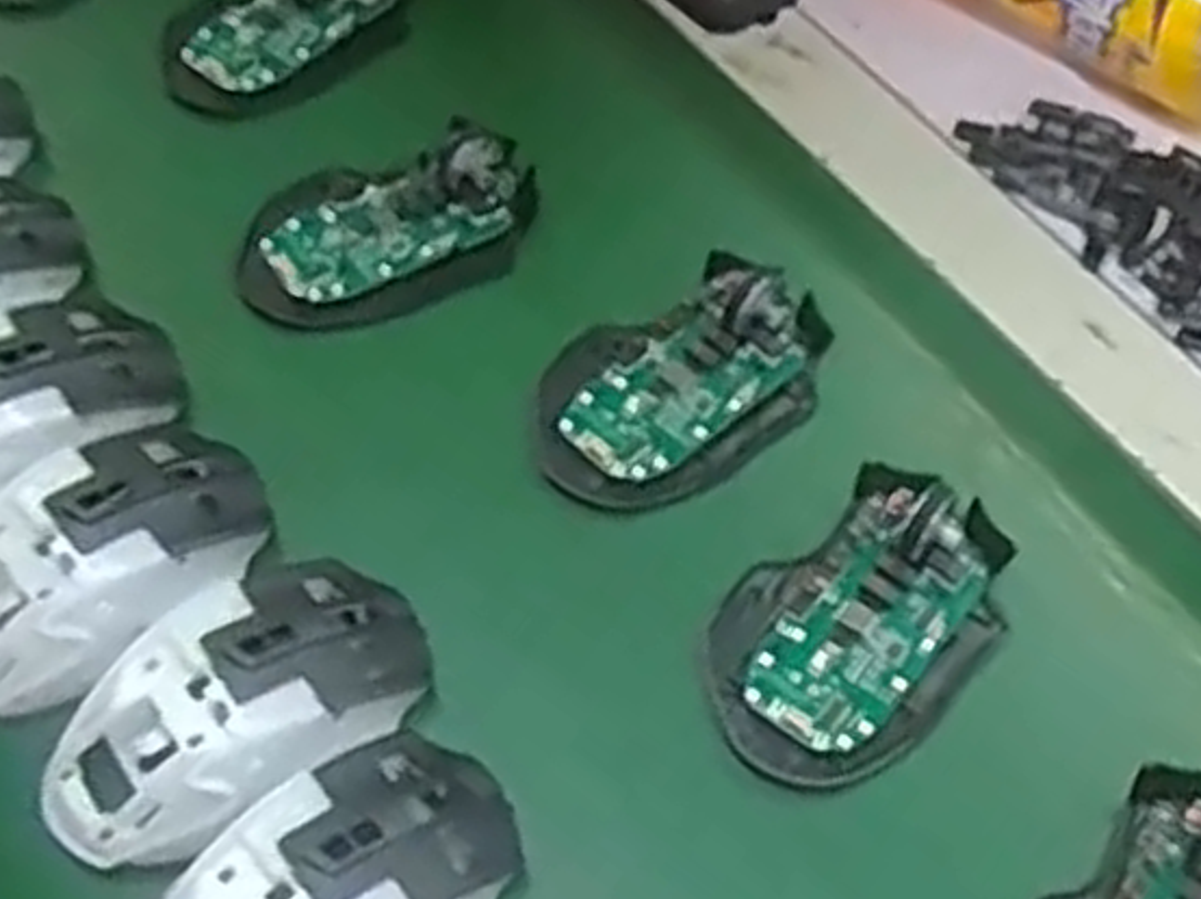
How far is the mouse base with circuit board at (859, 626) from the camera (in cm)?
49.3
